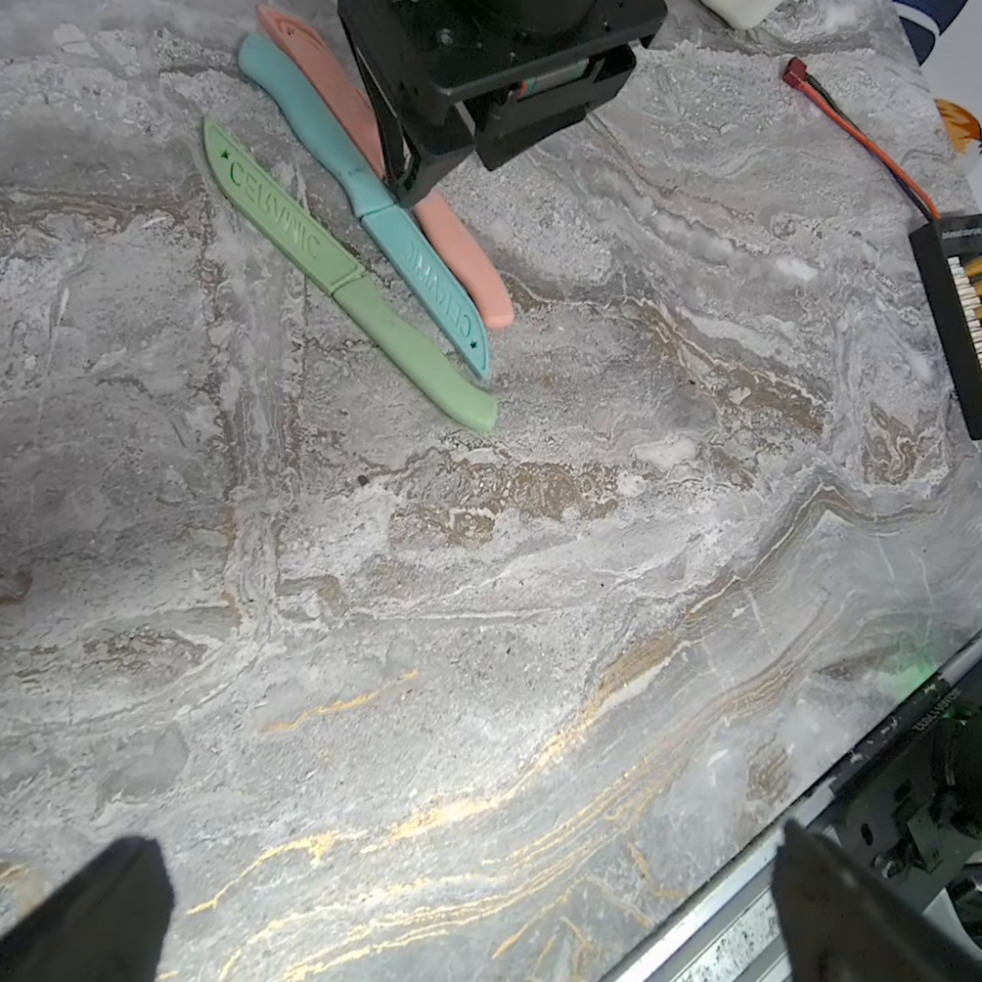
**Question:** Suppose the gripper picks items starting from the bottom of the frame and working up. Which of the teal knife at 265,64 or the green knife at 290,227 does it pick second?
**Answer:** the teal knife

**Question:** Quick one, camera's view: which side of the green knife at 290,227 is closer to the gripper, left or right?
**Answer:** right

